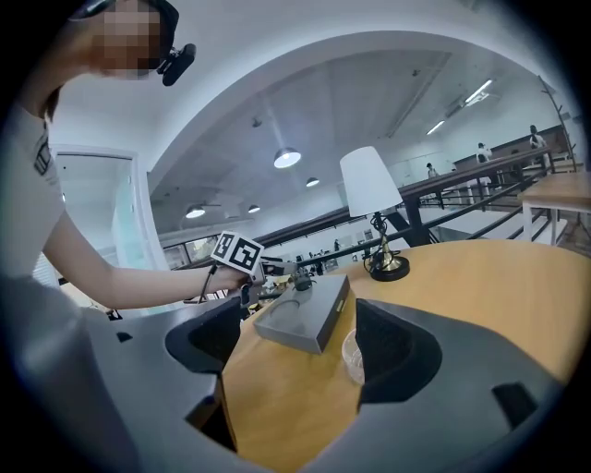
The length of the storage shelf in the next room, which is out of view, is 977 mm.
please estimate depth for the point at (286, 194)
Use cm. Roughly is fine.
648 cm.

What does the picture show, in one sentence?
A person on the left holds a device with a marker cube over a wooden table with a grey box and a white-shaded lamp, seen between the jaws of a gripper.

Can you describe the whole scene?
A fisheye view looks past dark gripper jaws at a wooden table holding a lamp with a white shade, a grey box and a clear round item. On the left, a person reaches in with a device that has a black-and-white marker cube on it. Behind the table are dark railings, ceiling lights and a few people in the distance.

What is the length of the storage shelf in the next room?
977 mm

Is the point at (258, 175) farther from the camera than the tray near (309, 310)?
Yep.

